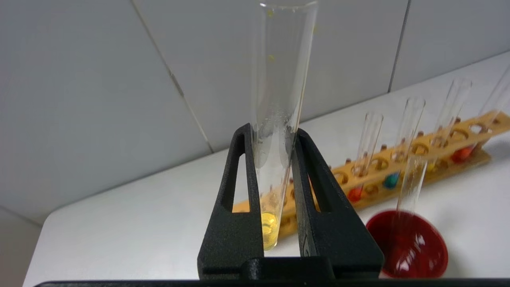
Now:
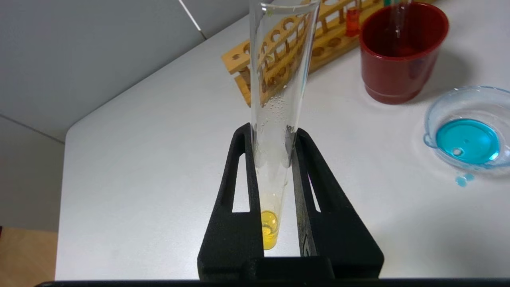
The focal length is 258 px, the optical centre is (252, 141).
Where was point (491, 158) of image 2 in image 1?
out of view
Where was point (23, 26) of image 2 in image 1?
[39, 131]
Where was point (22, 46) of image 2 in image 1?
[30, 145]
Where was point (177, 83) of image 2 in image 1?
[175, 195]
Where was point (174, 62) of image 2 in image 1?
[177, 168]
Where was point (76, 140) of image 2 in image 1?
[55, 231]
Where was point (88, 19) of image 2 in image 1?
[103, 129]
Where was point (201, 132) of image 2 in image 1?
[191, 265]
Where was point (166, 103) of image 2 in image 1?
[160, 215]
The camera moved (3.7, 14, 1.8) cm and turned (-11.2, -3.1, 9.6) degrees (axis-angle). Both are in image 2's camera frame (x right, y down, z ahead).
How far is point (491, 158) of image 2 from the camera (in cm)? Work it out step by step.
Same point in image 1: out of view, so can't triangulate
Depth ~ 26.3 cm
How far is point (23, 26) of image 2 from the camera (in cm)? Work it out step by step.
Same point in image 1: (39, 131)
Lens distortion: small
With the camera's turn undone = (39, 131) rotated by (11.2, 3.1, -9.6) degrees = (56, 115)
Shift in y = 115 - 26 = 89 px
Pixels from centre = 115 - 141 = -26 px
Depth = (focal length * move down - pixels from centre * move ahead) / shift = (258 * 14 - (-26) * 1.8) / 89 = (3612 - (-46.8)) / 89 = 3658.8 / 89 = 41.1 cm
